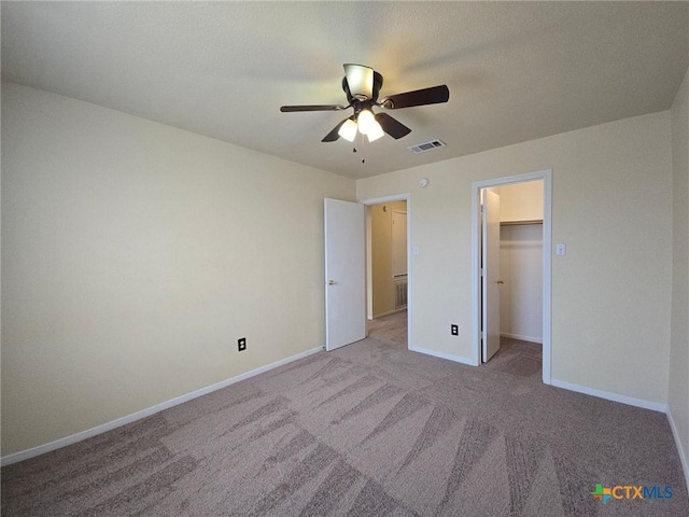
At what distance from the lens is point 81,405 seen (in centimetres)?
197

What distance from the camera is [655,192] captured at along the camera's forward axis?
2.18 m

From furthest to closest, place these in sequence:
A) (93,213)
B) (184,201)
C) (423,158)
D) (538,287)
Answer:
1. (538,287)
2. (423,158)
3. (184,201)
4. (93,213)

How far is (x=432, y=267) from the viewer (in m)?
3.46

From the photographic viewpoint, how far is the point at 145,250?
2242mm

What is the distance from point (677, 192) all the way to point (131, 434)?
14.2 ft

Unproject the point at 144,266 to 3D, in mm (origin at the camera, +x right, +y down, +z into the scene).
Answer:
(-1619, 65, 2236)

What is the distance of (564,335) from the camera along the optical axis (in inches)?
102

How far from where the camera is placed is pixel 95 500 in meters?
1.51

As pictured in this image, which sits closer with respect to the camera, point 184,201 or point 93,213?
point 93,213

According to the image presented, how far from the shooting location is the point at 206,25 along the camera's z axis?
1.32 metres

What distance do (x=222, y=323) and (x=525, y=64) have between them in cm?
307

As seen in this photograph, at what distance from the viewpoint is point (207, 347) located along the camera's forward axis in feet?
8.57

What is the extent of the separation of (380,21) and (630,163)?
2415 mm

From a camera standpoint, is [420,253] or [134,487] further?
[420,253]

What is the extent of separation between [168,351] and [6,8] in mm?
2227

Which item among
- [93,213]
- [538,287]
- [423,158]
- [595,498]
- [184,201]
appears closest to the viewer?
[595,498]

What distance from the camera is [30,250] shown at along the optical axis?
178 cm

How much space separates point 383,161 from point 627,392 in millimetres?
3154

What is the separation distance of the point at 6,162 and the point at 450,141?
3.35m

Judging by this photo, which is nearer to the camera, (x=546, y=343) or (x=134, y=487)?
(x=134, y=487)

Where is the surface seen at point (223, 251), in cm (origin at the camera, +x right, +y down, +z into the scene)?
(-120, -7, 272)

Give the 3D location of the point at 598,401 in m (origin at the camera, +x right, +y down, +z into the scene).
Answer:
(2.18, 1.23, 2.38)
